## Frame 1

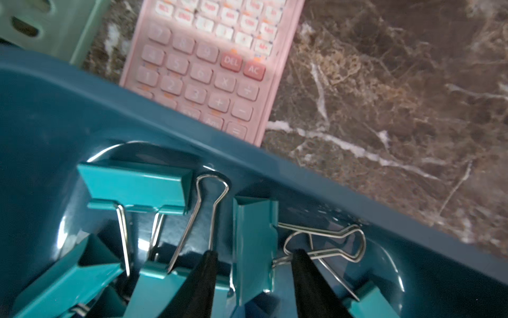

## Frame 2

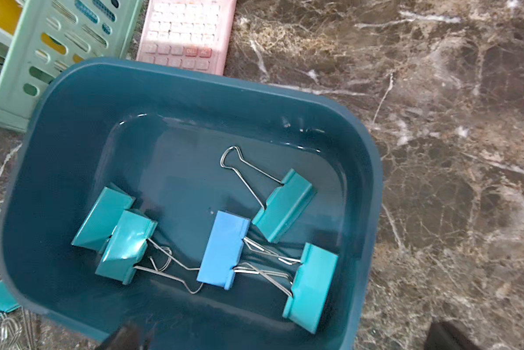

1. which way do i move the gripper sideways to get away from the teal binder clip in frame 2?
right
